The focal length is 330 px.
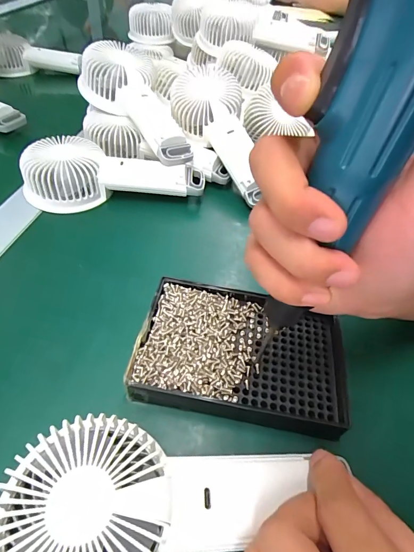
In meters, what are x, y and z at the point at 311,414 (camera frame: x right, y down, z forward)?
(0.066, 0.087, 0.205)

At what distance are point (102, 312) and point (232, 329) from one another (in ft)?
0.385

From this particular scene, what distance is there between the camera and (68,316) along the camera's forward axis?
0.912ft

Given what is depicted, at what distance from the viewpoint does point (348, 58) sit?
0.349 ft

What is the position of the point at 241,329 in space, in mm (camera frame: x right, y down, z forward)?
(25, 39, 240)

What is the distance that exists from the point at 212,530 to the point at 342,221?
15.1 centimetres

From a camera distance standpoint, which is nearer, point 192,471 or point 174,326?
point 192,471

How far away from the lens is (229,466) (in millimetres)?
169

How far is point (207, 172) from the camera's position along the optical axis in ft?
1.175

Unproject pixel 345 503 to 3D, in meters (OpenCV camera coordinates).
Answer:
(0.056, 0.091, 0.131)

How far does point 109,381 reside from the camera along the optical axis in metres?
0.254

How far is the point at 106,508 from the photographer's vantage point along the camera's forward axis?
0.144 m

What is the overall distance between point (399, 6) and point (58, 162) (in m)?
0.291

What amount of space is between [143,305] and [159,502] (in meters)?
0.161

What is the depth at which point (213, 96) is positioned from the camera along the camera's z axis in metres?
0.355

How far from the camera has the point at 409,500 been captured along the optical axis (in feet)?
0.613

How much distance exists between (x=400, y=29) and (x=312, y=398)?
0.628 ft

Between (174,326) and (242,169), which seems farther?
(242,169)

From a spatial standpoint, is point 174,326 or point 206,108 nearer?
point 174,326

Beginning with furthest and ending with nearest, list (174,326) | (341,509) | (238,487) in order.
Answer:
(174,326), (238,487), (341,509)

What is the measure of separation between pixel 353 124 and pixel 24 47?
1.973 feet

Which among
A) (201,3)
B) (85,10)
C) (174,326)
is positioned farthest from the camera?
(85,10)

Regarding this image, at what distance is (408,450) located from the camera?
8.25 inches
